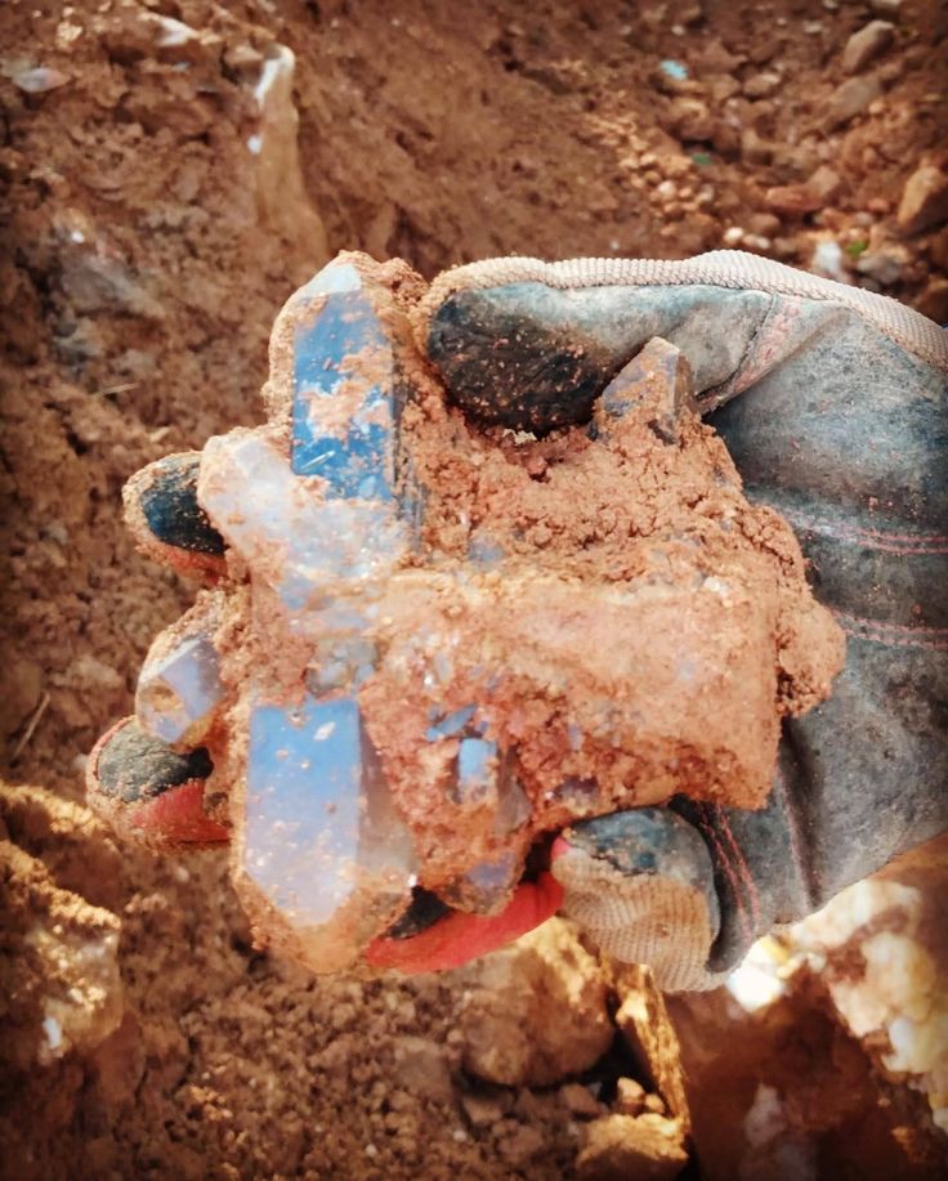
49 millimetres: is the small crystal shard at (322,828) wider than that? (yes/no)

No

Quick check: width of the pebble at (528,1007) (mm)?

41

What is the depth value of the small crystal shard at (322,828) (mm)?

240

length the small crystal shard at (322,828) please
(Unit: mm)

40

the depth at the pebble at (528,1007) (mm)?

394

